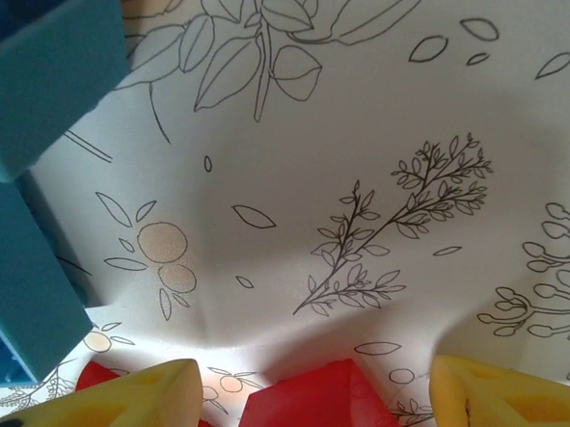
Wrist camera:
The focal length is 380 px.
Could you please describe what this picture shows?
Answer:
The picture shows a pale surface printed with line drawings of leaves, sprigs and round fruit, with blue blocky objects at the left and red and yellow objects along the bottom edge.
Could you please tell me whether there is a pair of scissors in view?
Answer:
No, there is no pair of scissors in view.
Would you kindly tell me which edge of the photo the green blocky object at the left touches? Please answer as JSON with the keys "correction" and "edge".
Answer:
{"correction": "The blocky object at the left is blue, not green.", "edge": "left"}
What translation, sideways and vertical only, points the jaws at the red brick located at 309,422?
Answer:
Move 2 millimetres left and 1 millimetre down.
